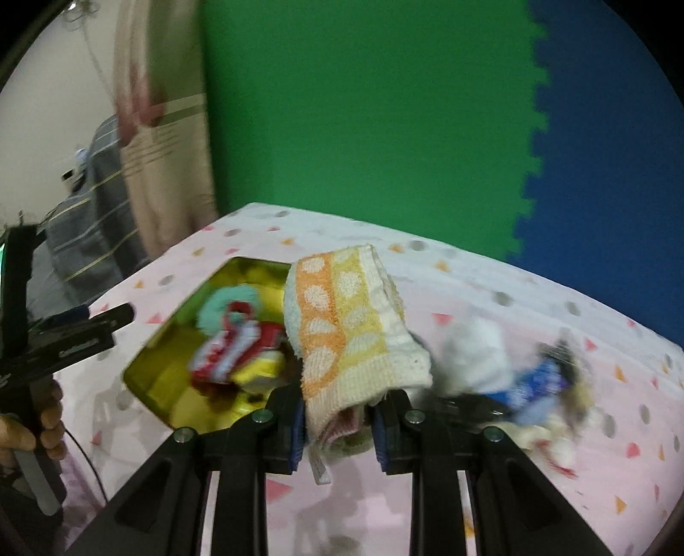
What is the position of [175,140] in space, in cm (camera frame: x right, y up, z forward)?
(-38.6, 36.6, 45.5)

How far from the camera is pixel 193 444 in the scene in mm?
61

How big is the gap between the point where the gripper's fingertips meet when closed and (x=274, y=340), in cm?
14.3

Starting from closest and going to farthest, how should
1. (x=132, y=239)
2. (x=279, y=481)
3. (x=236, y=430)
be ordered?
(x=236, y=430), (x=279, y=481), (x=132, y=239)

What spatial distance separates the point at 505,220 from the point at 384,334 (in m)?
0.39

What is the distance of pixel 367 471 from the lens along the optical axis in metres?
0.18

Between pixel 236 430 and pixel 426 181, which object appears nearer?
pixel 236 430

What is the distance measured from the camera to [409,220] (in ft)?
1.51

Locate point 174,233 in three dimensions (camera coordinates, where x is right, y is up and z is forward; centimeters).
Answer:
(-41.4, 15.5, 55.8)

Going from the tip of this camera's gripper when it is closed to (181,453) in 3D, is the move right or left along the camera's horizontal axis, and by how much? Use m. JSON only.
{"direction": "left", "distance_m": 0.046}

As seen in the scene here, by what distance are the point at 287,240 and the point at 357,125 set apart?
256 mm

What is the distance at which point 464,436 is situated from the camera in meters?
0.07

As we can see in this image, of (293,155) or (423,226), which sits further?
(293,155)

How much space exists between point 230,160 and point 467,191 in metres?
0.63

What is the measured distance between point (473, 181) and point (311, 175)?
13.23 inches

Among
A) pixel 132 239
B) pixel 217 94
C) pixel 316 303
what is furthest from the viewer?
pixel 132 239

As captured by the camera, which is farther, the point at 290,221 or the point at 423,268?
the point at 290,221

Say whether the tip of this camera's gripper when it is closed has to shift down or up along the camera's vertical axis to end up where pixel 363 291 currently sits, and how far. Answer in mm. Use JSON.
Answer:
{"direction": "up", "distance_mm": 38}

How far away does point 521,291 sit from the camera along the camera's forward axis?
1.090 feet

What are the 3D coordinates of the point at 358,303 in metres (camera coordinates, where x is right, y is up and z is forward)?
(0.010, -0.004, 0.128)

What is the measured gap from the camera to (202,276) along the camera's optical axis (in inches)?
15.96

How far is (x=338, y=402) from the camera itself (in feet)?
0.27

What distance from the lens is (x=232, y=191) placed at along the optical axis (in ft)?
2.32

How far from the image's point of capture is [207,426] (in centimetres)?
21.7

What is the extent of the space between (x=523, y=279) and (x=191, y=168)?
0.78 m

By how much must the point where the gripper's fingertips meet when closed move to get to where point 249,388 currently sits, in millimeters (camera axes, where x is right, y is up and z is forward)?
(-81, -48, 87)

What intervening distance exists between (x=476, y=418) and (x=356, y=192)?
444 mm
